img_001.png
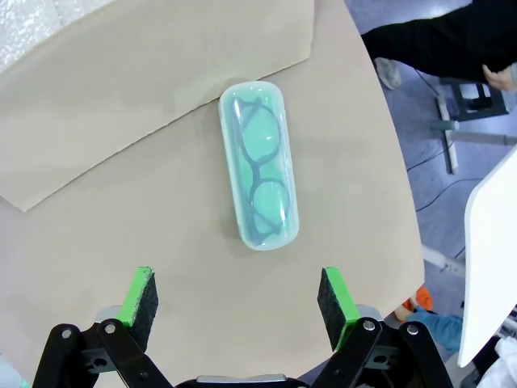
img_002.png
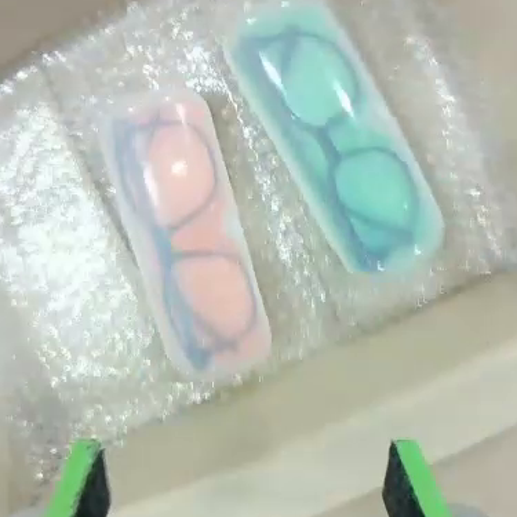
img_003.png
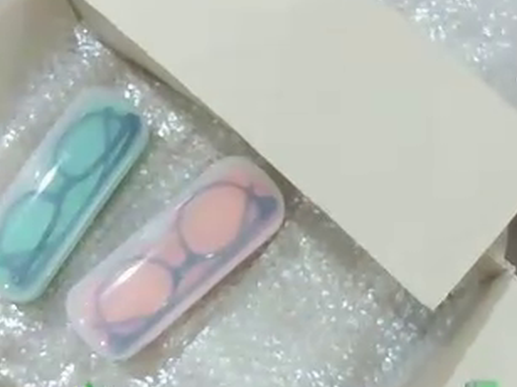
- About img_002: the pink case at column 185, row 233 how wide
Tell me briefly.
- Around 6.5 cm, I'd say.
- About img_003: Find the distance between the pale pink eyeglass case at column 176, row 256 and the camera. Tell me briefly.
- Close to 42.8 cm.
